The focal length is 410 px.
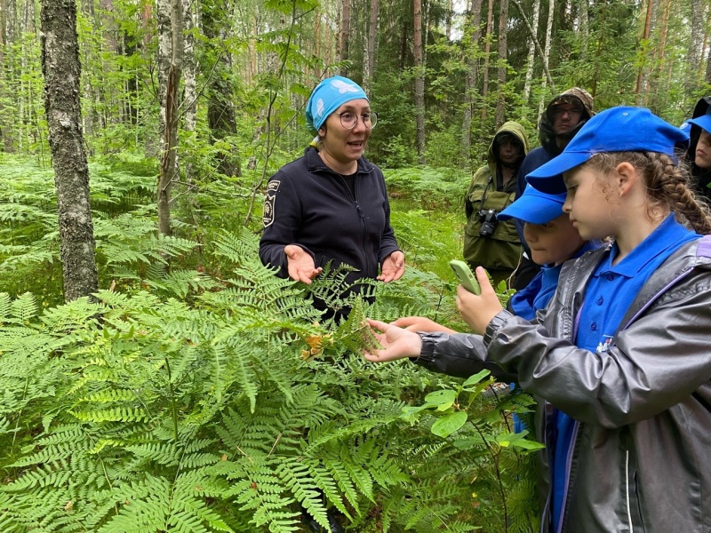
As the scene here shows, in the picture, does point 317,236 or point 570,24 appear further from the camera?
point 570,24

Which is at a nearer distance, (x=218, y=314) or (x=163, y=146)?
(x=218, y=314)

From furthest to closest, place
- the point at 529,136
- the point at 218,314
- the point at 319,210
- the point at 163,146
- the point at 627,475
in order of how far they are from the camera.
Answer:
the point at 529,136
the point at 163,146
the point at 319,210
the point at 218,314
the point at 627,475

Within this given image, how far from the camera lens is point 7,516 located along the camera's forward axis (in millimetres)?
1563

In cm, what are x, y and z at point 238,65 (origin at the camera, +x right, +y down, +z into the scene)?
(-230, -395, 808)

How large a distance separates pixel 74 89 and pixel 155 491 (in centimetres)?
292

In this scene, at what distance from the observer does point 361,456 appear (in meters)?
1.58

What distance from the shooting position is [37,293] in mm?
4062

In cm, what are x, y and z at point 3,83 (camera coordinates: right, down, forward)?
(-1258, -652, 1468)

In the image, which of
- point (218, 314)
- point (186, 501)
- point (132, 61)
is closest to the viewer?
point (186, 501)

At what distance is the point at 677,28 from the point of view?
1035 inches

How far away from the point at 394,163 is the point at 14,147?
57.1 feet

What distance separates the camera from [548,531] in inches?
54.6

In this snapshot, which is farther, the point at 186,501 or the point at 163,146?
the point at 163,146

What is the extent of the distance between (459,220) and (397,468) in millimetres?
8773

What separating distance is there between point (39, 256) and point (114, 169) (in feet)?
13.7

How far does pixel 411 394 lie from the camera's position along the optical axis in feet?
10.7

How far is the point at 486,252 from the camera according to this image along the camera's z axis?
4.51 m

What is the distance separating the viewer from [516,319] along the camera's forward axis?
1285 millimetres

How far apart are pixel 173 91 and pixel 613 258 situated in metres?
3.77

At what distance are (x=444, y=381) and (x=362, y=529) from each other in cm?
90

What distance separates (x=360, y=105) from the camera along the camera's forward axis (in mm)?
2279

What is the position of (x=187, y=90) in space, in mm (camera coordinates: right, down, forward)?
(-2663, -2789, 6504)
